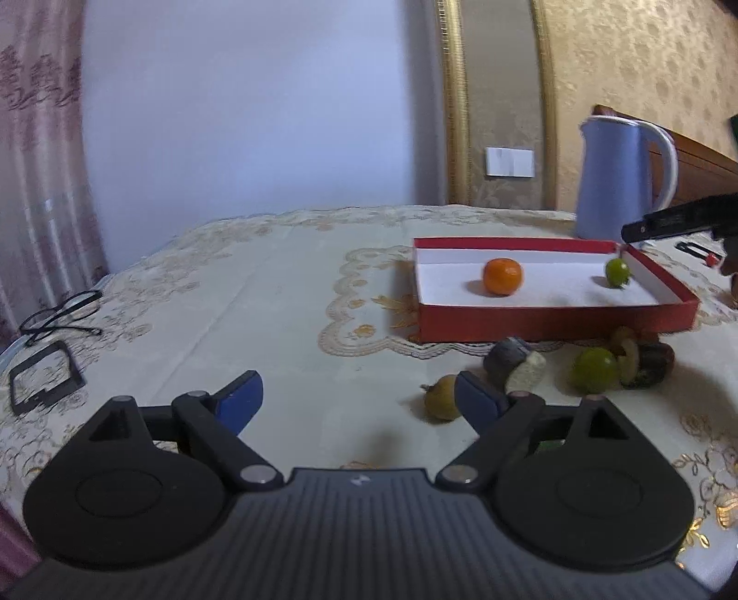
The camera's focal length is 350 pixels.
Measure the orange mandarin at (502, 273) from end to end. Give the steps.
Actual size ~ 4.1 cm
Edges: (502, 257), (502, 297)
Size in the image = 297 - 257 = 40 px
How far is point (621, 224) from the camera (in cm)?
45.2
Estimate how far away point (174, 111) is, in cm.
87.2
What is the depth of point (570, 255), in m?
0.404
